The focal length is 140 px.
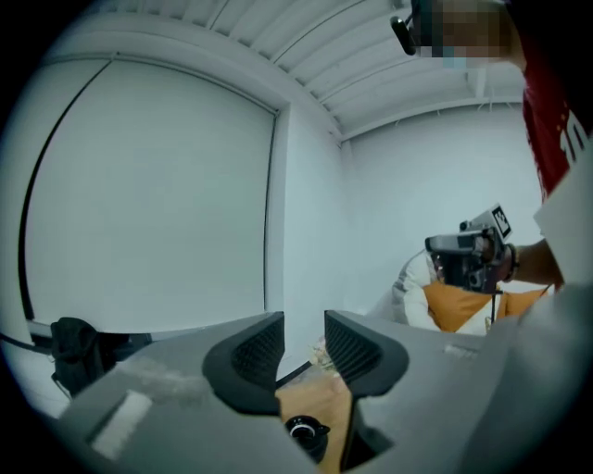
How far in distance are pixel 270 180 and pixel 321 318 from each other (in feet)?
4.345

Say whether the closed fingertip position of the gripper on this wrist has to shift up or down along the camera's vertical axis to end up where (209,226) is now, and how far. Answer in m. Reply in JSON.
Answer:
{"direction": "up", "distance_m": 0.127}

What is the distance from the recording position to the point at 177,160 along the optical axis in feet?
2.048

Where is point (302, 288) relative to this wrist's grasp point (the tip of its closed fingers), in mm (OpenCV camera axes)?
(21, 333, 927)

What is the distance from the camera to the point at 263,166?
108.9 centimetres

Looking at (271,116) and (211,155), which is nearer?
(211,155)

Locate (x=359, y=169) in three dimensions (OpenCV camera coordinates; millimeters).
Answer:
(791, -901, 1644)

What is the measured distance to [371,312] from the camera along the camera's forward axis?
1411 millimetres

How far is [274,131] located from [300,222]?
969 millimetres

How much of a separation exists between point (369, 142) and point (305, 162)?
3.777ft

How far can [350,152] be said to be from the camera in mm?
1683

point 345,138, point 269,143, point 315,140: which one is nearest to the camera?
point 269,143

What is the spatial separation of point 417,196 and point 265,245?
5.275 ft

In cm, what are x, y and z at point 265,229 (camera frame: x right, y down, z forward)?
(-26.1, -7.1, 107.3)

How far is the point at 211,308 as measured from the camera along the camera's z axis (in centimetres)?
74.0

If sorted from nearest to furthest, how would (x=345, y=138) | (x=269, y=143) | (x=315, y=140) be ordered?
(x=269, y=143) < (x=315, y=140) < (x=345, y=138)

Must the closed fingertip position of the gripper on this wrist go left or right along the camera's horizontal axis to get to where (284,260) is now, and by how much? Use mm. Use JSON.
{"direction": "left", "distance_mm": 102}

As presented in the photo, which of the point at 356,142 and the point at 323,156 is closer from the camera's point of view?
the point at 323,156

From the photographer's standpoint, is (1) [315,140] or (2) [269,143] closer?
(2) [269,143]

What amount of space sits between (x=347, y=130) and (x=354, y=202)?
3.350ft

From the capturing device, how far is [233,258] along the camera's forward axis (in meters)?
0.878

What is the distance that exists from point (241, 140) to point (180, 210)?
0.723 m

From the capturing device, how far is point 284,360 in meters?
0.854

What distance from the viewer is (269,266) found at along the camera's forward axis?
3.365ft

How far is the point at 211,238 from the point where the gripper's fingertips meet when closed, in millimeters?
872

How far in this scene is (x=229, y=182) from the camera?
879mm

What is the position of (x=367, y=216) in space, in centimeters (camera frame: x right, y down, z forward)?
(81.8, -26.4, 155.7)
